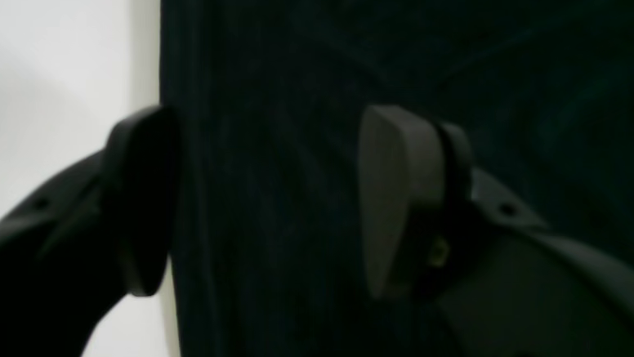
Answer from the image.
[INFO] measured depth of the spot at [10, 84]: 17.8 cm
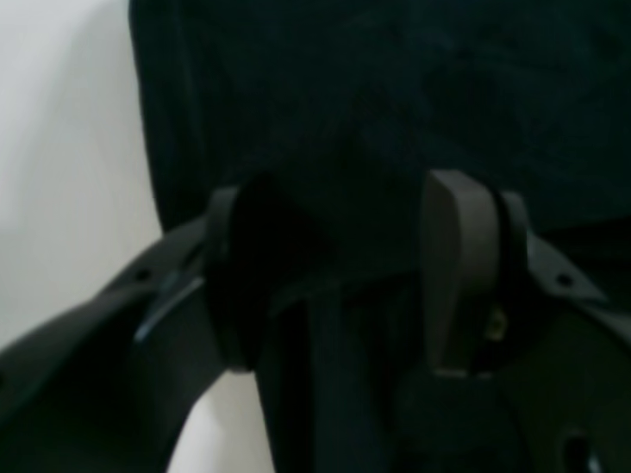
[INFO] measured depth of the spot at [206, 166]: 12.8 cm
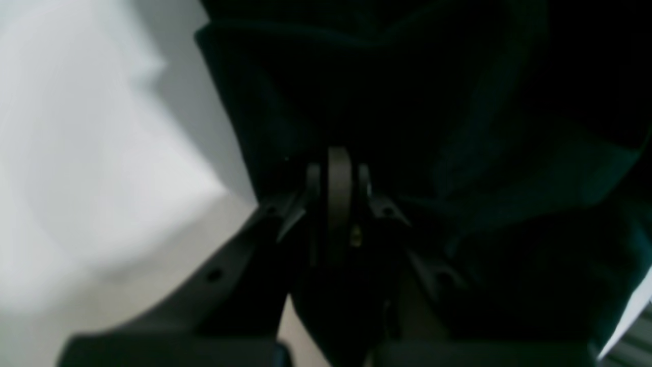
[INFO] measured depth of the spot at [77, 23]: 9.2 cm
